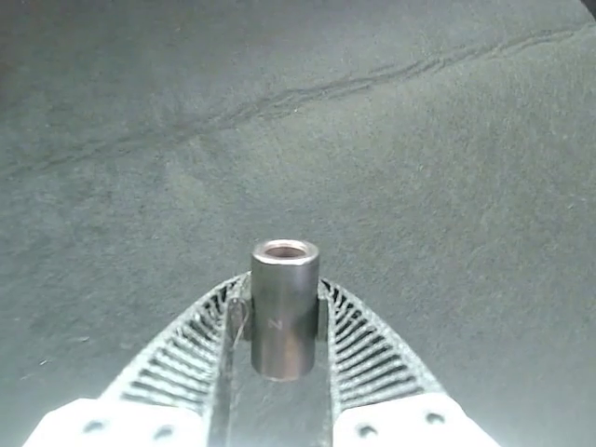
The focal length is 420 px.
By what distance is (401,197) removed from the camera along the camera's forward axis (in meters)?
0.284

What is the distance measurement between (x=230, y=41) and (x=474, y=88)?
0.622ft

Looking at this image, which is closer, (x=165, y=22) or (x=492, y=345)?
(x=492, y=345)

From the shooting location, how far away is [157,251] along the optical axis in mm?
245

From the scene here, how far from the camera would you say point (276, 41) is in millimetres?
319

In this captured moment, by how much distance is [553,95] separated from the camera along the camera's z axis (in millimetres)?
339

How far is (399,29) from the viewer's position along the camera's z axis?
34.3cm

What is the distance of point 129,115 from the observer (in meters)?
0.275

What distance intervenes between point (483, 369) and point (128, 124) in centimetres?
26.4

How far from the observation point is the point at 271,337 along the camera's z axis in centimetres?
12.0

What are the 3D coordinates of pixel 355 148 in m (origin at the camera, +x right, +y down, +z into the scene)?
(0.042, -0.048, 0.292)

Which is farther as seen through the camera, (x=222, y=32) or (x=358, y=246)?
(x=222, y=32)

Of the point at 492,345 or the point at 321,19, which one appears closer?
the point at 492,345

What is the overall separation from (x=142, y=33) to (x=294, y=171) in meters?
0.150

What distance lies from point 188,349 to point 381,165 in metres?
0.222

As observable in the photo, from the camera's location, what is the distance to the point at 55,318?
22.3 centimetres

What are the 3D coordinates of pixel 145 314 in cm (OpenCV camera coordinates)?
(-8.1, 5.3, 23.1)
